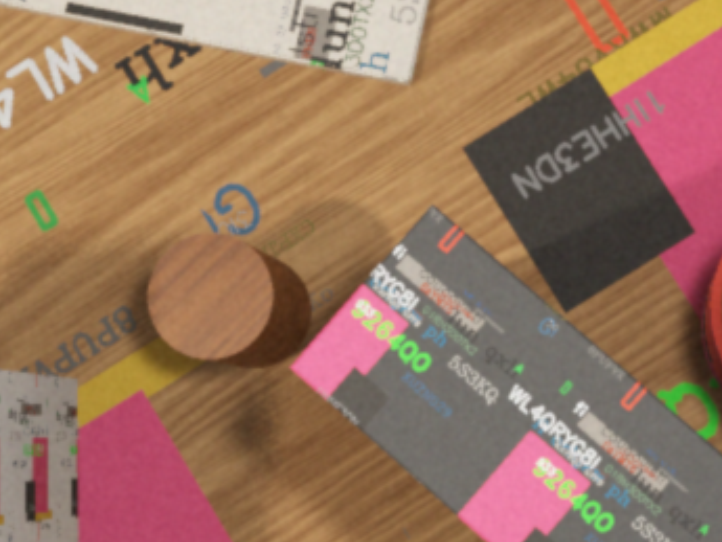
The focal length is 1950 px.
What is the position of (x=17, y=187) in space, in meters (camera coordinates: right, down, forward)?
(-0.132, -0.032, 0.763)

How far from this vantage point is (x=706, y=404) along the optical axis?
2.358ft

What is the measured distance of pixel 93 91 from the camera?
76.3 centimetres

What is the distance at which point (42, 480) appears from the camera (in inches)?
27.77

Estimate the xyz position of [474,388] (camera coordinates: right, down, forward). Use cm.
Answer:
(3.1, 3.2, 52.6)

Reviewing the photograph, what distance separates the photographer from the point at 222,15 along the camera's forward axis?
74.8 cm

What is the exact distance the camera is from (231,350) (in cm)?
66.5

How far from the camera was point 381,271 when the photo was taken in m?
0.533

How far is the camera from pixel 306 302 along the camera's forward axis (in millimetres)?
733

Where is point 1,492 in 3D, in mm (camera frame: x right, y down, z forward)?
(-120, 74, 660)

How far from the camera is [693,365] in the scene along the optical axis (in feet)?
2.364

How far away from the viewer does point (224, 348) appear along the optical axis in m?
0.665
